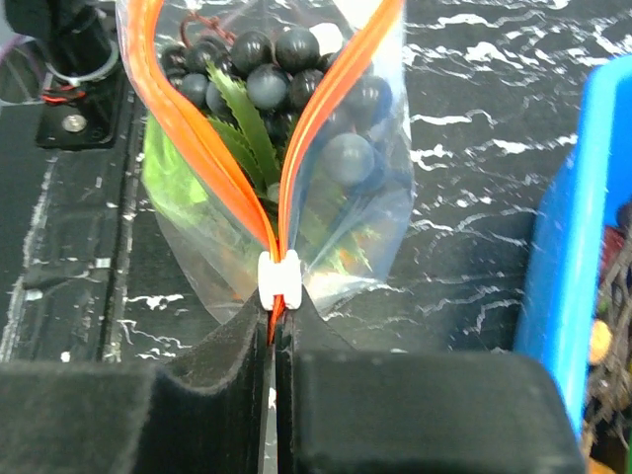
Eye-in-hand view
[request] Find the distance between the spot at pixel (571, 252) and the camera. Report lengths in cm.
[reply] Around 21.7 centimeters.
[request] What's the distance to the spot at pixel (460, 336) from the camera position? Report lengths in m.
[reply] Around 0.322 meters.
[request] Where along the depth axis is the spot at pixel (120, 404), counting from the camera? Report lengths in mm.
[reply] Around 32 millimeters.
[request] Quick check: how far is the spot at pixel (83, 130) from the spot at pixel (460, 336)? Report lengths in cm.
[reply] Around 37.0 centimeters.
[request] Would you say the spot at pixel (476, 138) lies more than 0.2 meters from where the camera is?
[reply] Yes.
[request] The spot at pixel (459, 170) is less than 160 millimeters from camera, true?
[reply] No.
